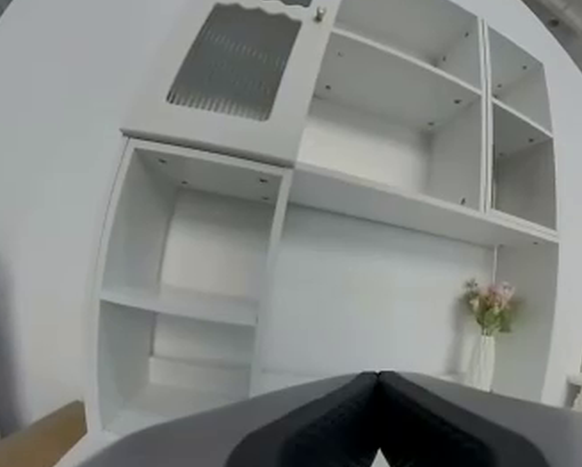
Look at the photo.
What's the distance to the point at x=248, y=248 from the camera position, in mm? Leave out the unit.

657

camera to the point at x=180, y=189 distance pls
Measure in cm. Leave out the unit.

66.3

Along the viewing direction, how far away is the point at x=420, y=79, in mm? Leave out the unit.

528

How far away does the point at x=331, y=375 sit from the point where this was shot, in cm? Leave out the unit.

63.0

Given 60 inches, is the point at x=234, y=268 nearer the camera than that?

yes

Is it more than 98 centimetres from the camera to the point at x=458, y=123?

no

